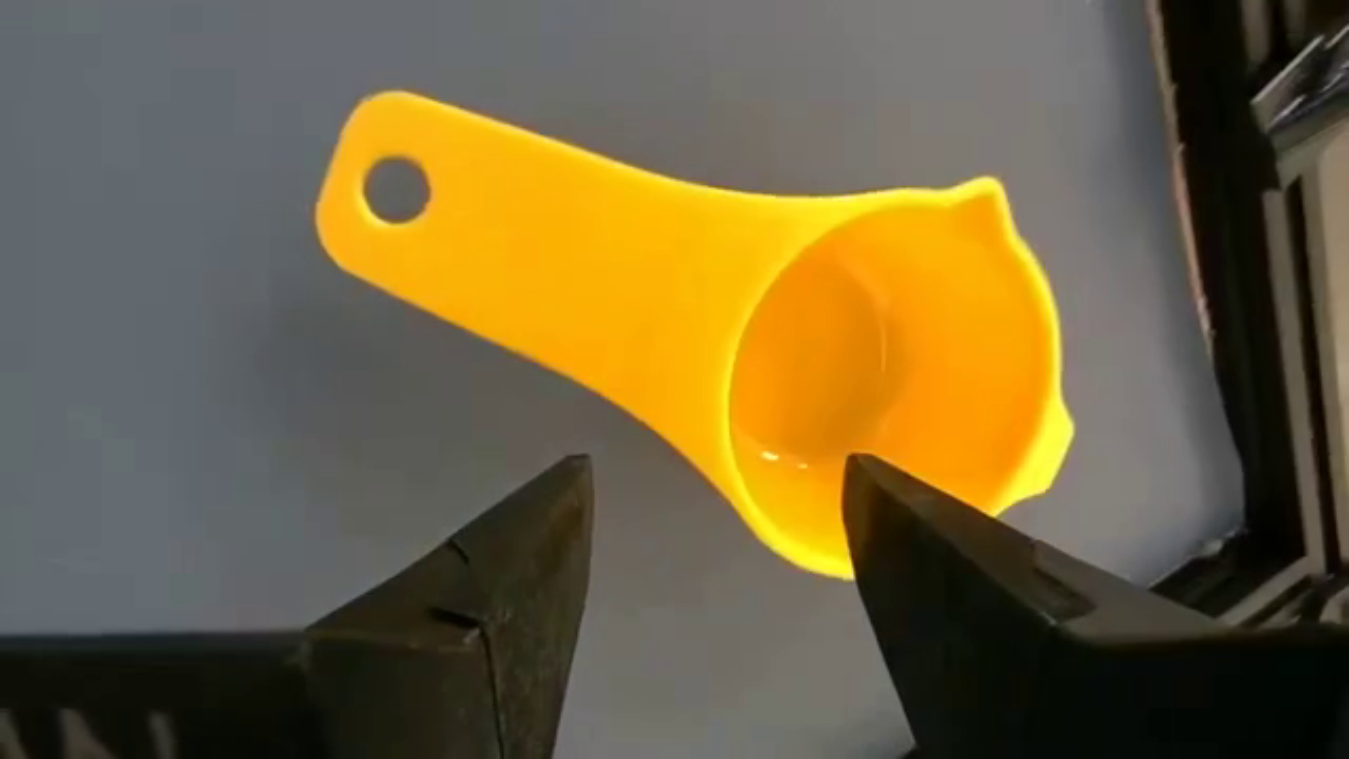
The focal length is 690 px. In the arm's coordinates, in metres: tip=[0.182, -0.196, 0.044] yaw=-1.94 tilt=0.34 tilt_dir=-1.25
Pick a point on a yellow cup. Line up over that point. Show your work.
Yellow cup: pixel (888, 294)
Going straight down, the gripper lands at: (654, 429)
Gap right in the image ≈ 0.042 m
Gap up in the image ≈ 0.033 m
Image right, in the arm's axes = (cos(yaw), sin(yaw)) = (cos(-1.94), sin(-1.94)) = (-0.361, -0.933)
Image up, in the arm's axes = (-sin(yaw), cos(yaw)) = (0.933, -0.361)
Move = gap right · image right + gap up · image up = 0.042 · (-0.361, -0.933) + 0.033 · (0.933, -0.361) = (0.016, -0.051) m
Target = tip + move = (0.182, -0.196) + (0.016, -0.051) = (0.198, -0.247) m
Distance to move = √(0.016² + (-0.051)²) = 0.053 m
Lined up to begin with (within 0.02 m)? 0.053 ≥ 0.02, so no
